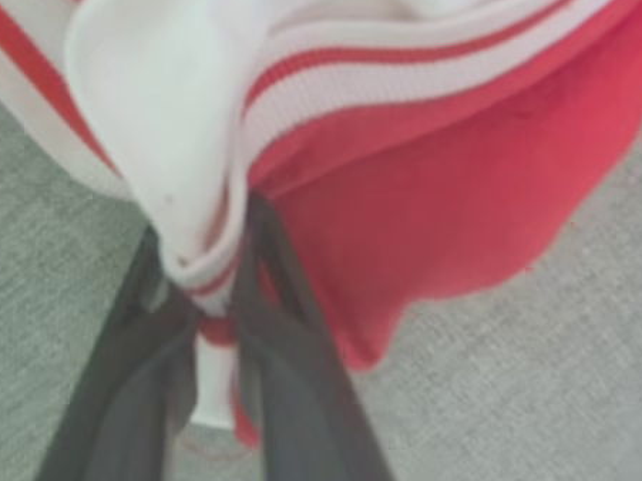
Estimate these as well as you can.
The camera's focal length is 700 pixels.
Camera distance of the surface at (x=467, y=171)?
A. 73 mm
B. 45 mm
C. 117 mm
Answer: C
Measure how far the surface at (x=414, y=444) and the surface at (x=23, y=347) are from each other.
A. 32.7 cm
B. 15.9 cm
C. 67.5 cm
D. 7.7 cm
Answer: D
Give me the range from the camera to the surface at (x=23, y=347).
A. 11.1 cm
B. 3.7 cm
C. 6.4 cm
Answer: A
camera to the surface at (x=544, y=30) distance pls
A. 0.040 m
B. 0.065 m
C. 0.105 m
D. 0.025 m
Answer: C
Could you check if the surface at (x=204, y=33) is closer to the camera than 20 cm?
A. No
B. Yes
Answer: B
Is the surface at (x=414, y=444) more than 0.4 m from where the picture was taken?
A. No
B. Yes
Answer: A
